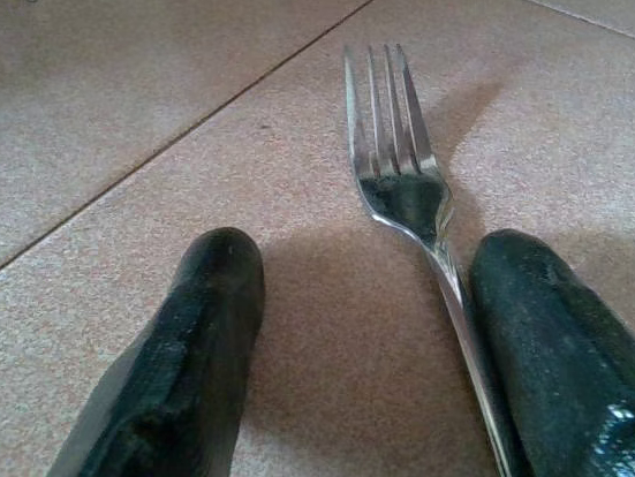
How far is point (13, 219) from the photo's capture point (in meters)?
0.13

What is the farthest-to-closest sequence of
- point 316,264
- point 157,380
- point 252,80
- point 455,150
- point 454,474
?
point 252,80 > point 455,150 > point 316,264 > point 454,474 > point 157,380

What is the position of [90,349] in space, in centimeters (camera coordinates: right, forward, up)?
(-5.2, 10.8, -2.5)

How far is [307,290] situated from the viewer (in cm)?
11.3

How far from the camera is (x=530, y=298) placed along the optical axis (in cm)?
7.3

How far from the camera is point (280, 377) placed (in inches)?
3.90

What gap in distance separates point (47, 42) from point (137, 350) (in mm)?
162

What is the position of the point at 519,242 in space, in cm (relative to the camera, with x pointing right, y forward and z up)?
(3.8, 8.6, -0.1)

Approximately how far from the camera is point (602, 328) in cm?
6.2

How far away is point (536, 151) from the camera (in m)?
0.14

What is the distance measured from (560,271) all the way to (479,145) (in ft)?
0.25

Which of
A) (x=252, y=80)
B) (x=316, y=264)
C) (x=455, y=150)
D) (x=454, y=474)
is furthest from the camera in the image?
(x=252, y=80)

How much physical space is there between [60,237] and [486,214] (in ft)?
0.38

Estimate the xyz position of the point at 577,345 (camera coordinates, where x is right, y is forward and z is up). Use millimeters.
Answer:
(35, 61, -15)

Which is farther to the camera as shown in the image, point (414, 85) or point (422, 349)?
point (414, 85)

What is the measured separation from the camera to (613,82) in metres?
0.16

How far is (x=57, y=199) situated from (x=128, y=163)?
0.02 meters

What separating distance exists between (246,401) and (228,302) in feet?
0.10

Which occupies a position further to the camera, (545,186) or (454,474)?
(545,186)

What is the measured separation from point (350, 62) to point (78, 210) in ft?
0.34

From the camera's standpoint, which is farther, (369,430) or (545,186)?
(545,186)

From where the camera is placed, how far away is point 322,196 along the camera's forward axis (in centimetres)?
13.3

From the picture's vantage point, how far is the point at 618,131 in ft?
0.48
